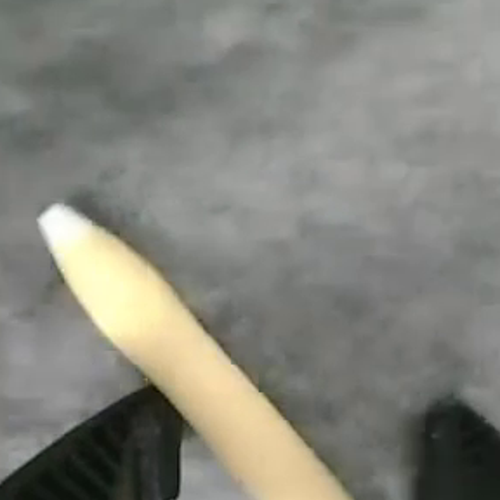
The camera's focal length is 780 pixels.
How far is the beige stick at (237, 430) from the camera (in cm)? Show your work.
Physical size: about 1.1 cm
Endpoints: (214, 452), (269, 401)
Apparent size = sqrt((269 - 214)^2 + (452 - 401)^2) = 75 px
Depth = focal length * physical size / apparent size = 780 * 1.1 / 75 = 11.4 cm
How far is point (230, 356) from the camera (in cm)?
11.4
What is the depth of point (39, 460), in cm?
10.1
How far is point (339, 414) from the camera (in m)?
0.118
